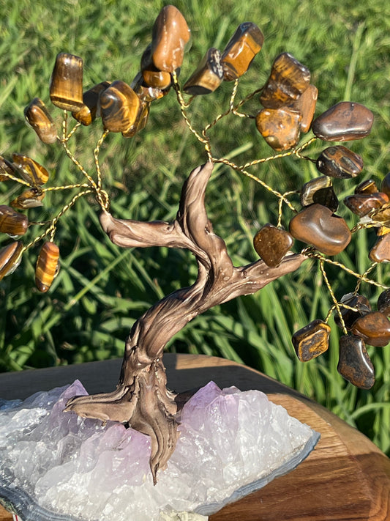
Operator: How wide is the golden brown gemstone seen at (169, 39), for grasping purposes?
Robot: 1.0 cm.
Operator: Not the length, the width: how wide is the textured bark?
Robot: 5.5 cm.
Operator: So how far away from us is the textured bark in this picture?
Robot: 32.3 cm.
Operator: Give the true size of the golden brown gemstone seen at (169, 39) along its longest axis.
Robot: 1.9 cm.
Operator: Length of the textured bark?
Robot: 10.6 cm.
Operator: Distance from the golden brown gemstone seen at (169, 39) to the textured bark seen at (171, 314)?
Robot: 9.5 cm.
